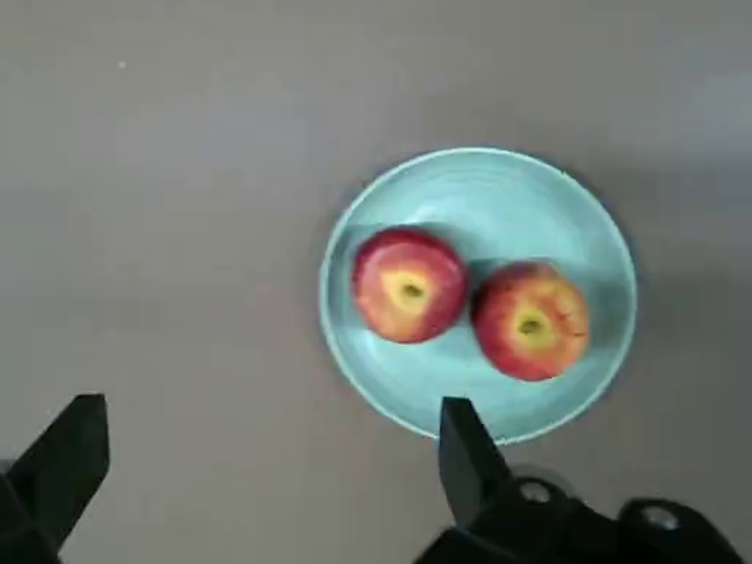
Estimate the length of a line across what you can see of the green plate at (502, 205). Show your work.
Real size: about 20.1 cm
Edge pixels: (320, 295), (635, 295)
Apparent size = 635 - 320 = 315 px
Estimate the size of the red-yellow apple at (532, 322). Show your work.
Real size: about 6.7 cm
Edge pixels: (488, 278), (573, 364)
Apparent size = sqrt((573 - 488)^2 + (364 - 278)^2) = 121 px
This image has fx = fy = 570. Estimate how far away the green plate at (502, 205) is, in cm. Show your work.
Depth = focal length * real size / apparent size = 570 * 20.1 / 315 = 36.4 cm
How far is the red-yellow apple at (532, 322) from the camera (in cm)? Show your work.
Depth = focal length * real size / apparent size = 570 * 6.7 / 121 = 31.6 cm
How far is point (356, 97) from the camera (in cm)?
40.4
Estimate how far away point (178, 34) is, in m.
0.430
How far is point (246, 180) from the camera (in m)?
0.429
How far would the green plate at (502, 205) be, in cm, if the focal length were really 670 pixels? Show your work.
Depth = focal length * real size / apparent size = 670 * 20.1 / 315 = 42.8 cm
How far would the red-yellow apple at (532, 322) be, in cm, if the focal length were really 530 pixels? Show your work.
Depth = focal length * real size / apparent size = 530 * 6.7 / 121 = 29.3 cm
